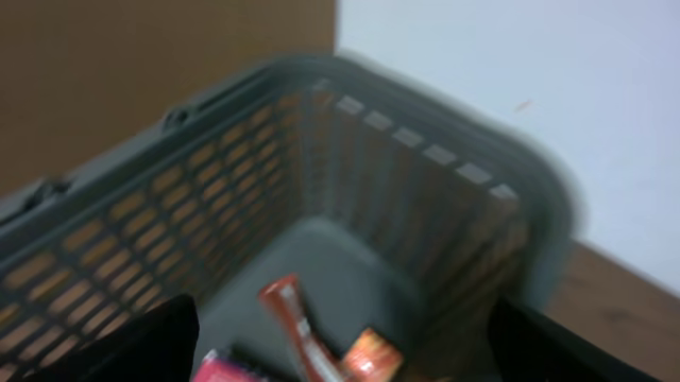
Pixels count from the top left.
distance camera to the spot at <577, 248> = 546 millimeters
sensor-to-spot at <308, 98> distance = 373 millimeters
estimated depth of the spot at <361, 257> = 487 millimeters
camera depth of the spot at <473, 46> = 485 millimeters
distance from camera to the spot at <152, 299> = 347 millimeters
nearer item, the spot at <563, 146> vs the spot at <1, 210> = the spot at <1, 210>
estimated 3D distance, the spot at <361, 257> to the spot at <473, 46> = 338 millimeters
